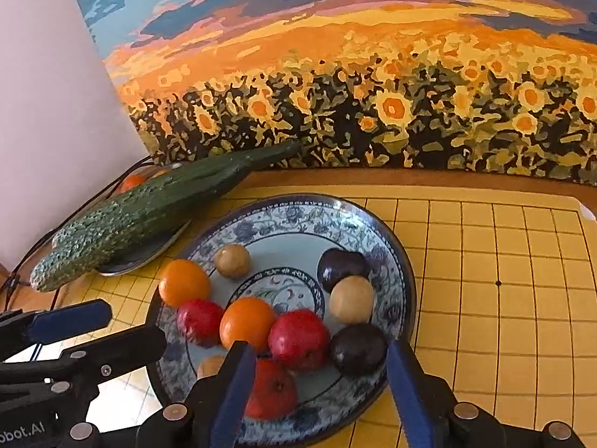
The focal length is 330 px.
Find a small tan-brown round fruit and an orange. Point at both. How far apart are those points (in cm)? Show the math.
Small tan-brown round fruit: pixel (353, 296), depth ≈ 16.1 cm
Orange: pixel (186, 281), depth ≈ 19.8 cm
Difference across the image ≈ 10.3 cm
Depth difference = 19.8 - 16.1 = 3.7 cm
Straight-line distance = sqrt(difference across the image^2 + depth difference^2) = sqrt(10.3^2 + 3.7^2) = 10.9 cm
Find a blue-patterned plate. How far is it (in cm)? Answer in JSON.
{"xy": [284, 233], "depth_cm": 23.6}
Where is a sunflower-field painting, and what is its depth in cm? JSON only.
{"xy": [472, 36], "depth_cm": 16.0}
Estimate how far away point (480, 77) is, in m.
0.181
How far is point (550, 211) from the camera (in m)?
0.198
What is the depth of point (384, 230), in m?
0.198
